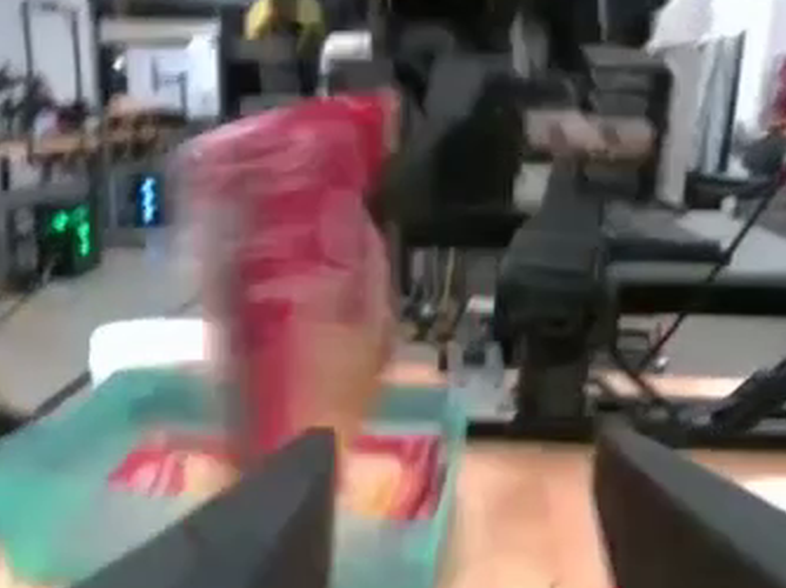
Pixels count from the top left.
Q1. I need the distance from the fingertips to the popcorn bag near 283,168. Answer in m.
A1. about 0.115 meters

